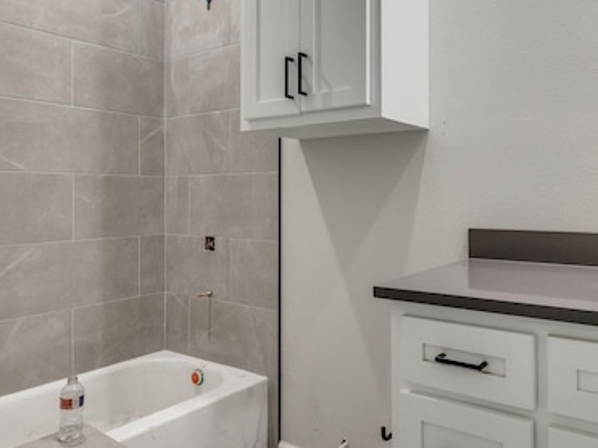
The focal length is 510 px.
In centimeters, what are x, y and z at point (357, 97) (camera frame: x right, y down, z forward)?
(18, -38, 153)

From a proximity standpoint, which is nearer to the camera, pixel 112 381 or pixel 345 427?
pixel 345 427

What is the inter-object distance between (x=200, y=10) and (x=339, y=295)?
1568 mm

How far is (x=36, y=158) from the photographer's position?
7.75 ft

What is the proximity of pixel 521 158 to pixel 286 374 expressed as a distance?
1366mm

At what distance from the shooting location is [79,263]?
8.28ft

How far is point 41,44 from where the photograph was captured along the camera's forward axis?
2347 mm

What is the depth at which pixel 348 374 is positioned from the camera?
2040mm

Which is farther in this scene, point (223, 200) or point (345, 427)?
point (223, 200)

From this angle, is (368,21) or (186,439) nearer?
(368,21)

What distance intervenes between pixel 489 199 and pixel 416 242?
31 cm

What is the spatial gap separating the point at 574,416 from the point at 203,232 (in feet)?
6.47

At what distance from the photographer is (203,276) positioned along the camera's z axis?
2.62 meters

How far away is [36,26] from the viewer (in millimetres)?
2329

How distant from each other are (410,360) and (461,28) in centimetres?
112

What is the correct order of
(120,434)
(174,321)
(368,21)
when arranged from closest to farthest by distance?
(368,21) < (120,434) < (174,321)

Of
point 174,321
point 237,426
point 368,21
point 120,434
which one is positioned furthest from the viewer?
point 174,321

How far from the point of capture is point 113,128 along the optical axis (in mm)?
2604

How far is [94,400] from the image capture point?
2498mm

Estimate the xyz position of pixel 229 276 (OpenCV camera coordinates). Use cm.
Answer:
(-30, 24, 248)

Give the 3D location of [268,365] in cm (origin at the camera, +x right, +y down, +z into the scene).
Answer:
(-12, 61, 234)

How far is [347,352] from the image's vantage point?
204 cm

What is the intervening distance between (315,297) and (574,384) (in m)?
1.31
